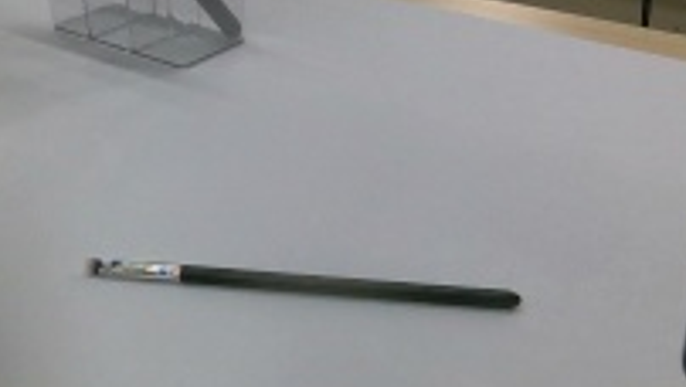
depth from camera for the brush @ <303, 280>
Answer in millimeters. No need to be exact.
254
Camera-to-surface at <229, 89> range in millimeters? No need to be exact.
394
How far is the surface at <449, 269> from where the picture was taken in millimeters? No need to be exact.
267
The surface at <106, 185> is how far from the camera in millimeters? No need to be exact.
311
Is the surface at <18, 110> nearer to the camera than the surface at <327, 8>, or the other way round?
surface at <18, 110>
